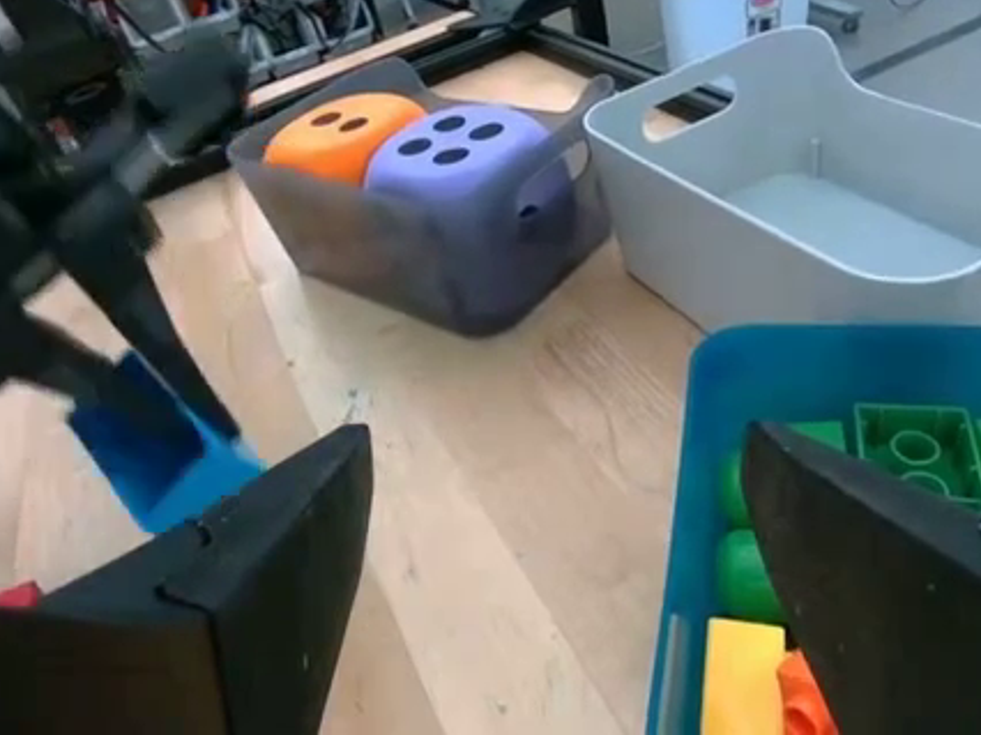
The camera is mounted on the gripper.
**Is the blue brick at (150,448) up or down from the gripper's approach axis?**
down

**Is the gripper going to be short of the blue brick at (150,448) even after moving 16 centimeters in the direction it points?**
nope

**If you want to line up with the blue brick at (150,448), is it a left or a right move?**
left

